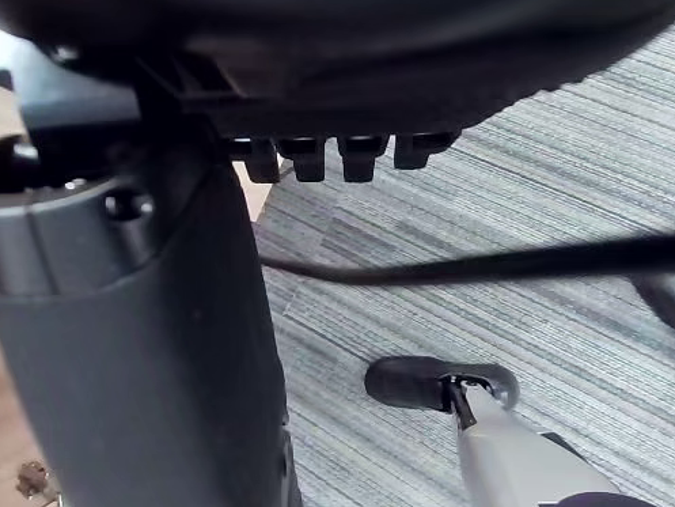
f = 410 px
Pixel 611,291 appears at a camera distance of 524 mm.
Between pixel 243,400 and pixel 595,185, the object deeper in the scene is pixel 595,185.
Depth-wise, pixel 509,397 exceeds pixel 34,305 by 485 mm.
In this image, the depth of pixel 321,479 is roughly 595 mm.
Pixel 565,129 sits 533 mm from the camera.
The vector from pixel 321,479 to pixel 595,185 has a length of 535 mm.
